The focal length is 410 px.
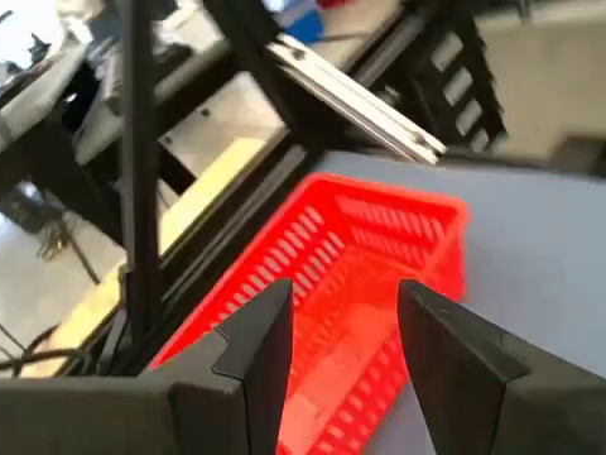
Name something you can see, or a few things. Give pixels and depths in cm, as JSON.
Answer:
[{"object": "loose red basket", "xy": [341, 273], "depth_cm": 27.3}]

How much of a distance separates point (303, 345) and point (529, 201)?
0.16m

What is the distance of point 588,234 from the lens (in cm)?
20.4

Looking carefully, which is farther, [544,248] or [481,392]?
[544,248]

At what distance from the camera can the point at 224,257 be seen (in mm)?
343

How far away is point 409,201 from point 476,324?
0.442ft

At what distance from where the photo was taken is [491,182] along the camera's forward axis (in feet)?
0.85

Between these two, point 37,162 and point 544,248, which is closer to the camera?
point 544,248

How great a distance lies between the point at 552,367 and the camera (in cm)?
6.1

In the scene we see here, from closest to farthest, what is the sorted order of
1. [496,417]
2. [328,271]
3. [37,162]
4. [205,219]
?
1. [496,417]
2. [328,271]
3. [205,219]
4. [37,162]

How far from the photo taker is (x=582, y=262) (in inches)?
7.74

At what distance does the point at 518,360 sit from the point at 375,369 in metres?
0.12

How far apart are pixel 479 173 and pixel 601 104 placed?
43.17 inches

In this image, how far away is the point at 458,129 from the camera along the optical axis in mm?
349

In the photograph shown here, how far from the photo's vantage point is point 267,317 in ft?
0.26

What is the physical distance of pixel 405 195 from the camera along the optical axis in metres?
0.21

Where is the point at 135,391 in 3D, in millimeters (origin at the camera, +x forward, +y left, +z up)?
(35, 14, -14)

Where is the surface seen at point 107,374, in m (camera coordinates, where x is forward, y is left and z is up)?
(0.300, 0.144, -0.109)
